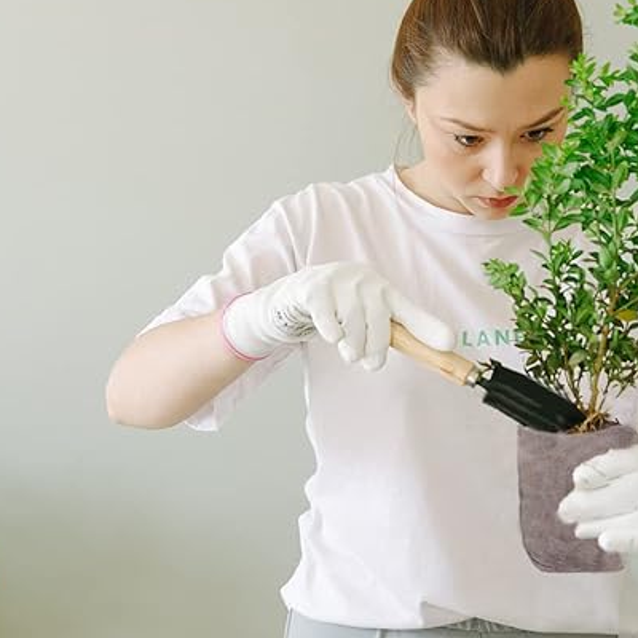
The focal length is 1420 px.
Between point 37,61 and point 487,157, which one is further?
point 37,61

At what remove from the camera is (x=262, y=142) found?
2.39 meters

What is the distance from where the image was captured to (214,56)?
2.38 meters

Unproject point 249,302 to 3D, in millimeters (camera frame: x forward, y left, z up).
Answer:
(1245, 61, 15)

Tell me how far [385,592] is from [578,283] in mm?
398

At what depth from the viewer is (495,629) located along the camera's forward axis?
4.25ft

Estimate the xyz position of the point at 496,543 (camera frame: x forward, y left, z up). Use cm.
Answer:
(130, -16, -21)

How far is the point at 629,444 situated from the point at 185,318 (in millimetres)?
476

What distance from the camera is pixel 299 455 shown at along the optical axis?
2.44 meters

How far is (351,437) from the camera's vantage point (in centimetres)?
136

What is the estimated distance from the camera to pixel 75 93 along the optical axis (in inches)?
93.9

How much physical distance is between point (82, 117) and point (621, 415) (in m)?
1.38

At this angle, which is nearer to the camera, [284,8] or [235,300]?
[235,300]

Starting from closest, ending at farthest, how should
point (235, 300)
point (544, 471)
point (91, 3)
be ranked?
point (544, 471) < point (235, 300) < point (91, 3)

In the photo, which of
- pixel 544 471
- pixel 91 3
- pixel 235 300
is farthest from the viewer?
pixel 91 3

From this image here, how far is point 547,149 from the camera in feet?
3.34

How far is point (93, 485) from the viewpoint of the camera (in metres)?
2.45

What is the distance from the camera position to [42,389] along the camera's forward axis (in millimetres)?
2433

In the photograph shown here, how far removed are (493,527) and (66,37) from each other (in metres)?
1.39

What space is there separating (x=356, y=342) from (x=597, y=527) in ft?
0.82

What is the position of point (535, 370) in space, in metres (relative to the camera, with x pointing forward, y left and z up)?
(1.06, -0.16, -0.04)

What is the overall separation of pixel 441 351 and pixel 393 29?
52.6 inches

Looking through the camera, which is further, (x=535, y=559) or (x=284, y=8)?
(x=284, y=8)
